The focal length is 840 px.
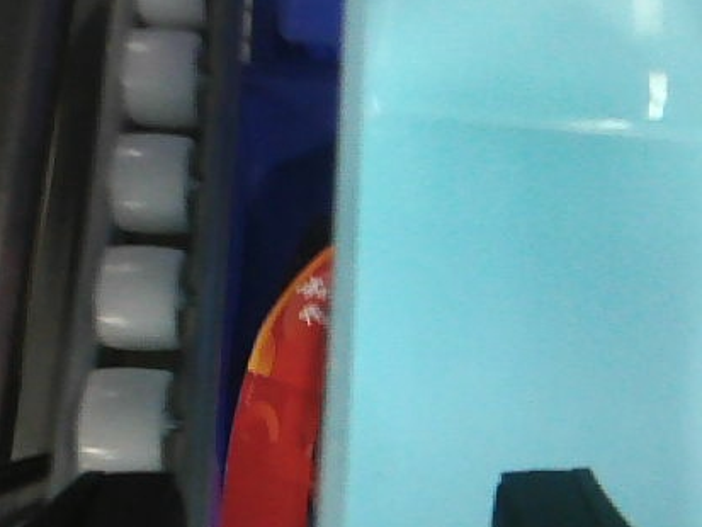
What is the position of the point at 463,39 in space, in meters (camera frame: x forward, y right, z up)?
(0.229, 0.030, 0.060)

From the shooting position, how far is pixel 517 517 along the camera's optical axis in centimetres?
9.7

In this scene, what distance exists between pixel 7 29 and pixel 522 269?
188 mm

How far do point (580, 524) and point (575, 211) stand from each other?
6.54 inches

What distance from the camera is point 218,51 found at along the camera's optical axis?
275 millimetres

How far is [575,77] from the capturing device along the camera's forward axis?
23.6 centimetres

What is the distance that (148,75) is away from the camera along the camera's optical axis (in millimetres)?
264

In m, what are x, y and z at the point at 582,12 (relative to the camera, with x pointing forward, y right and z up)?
(0.216, 0.058, 0.063)

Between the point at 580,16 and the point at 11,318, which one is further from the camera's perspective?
the point at 11,318

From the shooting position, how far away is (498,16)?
0.718 feet

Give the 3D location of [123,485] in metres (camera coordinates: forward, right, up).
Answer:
(0.101, -0.028, -0.027)

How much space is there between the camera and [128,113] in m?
0.266

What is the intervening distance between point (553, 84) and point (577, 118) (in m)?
0.019

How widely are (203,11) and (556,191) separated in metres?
0.128

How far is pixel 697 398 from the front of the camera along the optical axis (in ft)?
0.780

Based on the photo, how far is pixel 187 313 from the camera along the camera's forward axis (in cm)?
24.9

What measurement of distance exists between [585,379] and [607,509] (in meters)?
0.143

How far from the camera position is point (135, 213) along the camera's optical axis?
0.254m

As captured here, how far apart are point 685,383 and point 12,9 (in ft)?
0.807
